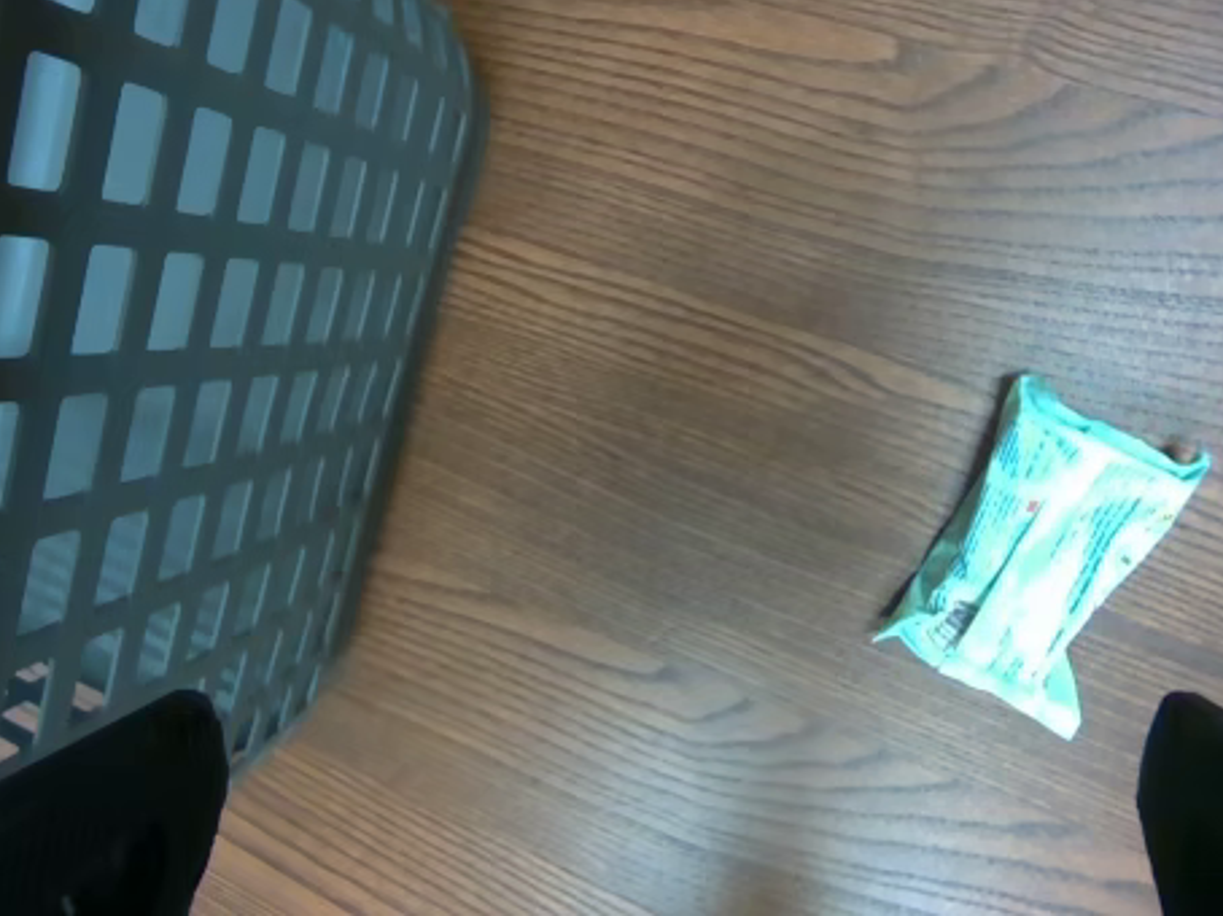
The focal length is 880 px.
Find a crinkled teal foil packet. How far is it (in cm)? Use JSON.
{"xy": [1046, 553], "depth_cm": 34.4}
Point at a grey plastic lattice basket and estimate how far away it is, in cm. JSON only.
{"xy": [154, 351], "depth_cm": 22.3}
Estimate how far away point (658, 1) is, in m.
0.37
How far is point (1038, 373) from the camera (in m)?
0.35
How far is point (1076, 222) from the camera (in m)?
0.34
